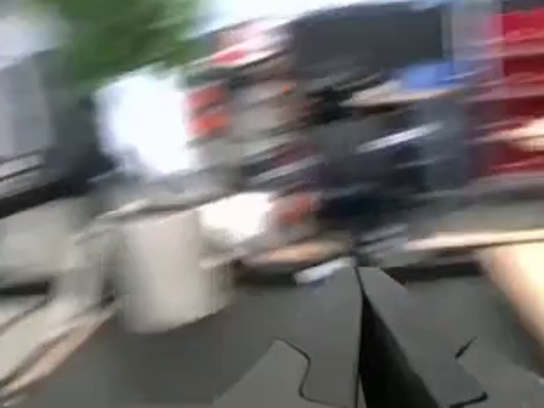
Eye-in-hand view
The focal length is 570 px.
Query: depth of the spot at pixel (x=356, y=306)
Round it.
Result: 9 centimeters.
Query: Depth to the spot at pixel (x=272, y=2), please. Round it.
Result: 439 centimeters.
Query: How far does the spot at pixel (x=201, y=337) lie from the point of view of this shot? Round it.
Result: 66 centimeters.
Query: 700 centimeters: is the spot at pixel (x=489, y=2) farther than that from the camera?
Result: No.
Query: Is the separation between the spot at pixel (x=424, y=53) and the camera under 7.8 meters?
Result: Yes.
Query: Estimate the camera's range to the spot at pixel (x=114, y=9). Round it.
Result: 60 centimeters.
